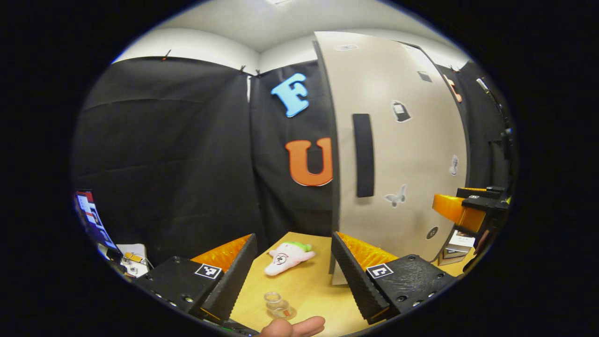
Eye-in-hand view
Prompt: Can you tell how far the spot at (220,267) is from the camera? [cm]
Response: 7 cm

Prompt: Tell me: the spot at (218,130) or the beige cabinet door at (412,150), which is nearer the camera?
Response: the beige cabinet door at (412,150)

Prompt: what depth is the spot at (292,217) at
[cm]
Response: 88 cm

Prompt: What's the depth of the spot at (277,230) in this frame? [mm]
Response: 942 mm

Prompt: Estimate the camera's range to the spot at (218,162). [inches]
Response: 30 in

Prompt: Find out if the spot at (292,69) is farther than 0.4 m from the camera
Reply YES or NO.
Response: YES

